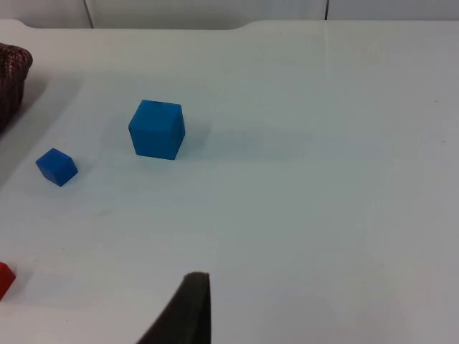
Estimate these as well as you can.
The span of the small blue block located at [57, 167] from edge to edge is 39mm.
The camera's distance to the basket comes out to 537mm.
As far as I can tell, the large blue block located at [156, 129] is 498mm from the camera.
